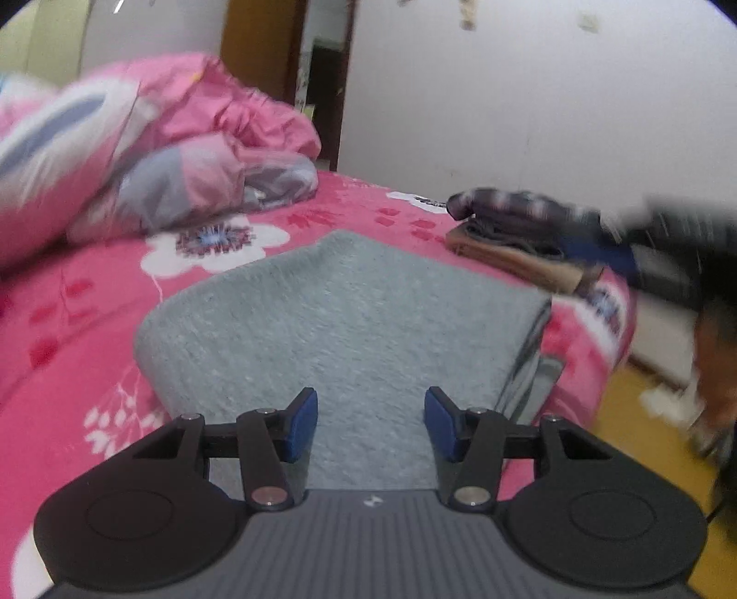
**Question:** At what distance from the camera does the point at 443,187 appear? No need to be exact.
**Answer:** 1.5 m

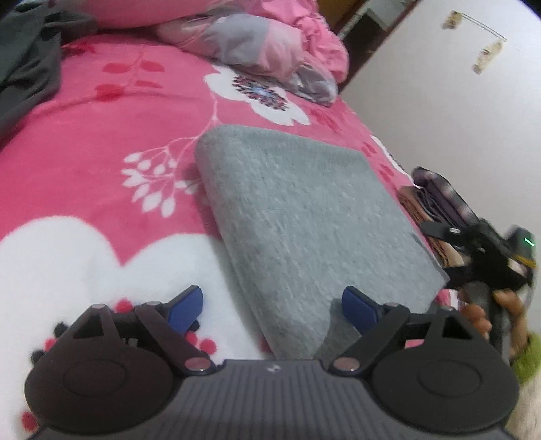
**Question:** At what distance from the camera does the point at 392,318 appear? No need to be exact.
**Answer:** 0.1 m

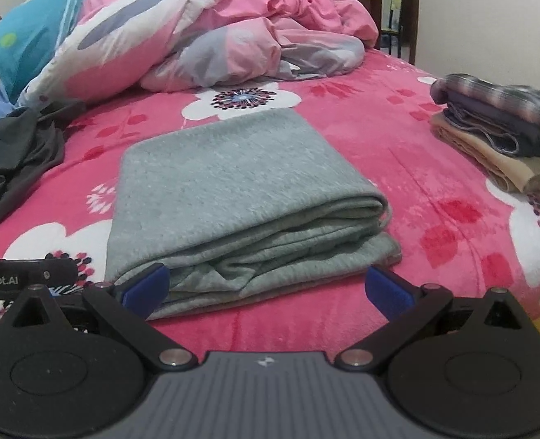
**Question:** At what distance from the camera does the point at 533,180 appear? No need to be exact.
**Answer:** 0.3 m

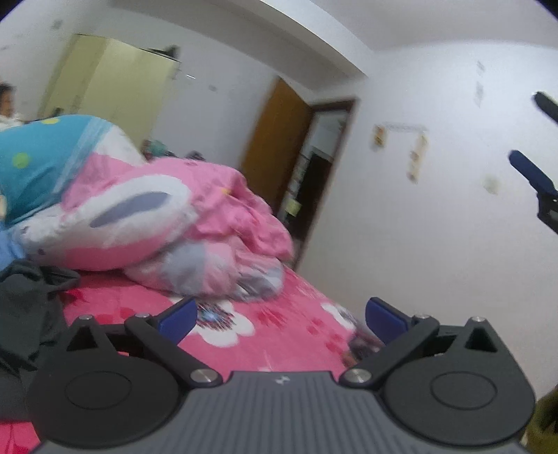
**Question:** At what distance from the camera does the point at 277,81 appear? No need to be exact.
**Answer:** 2.1 m

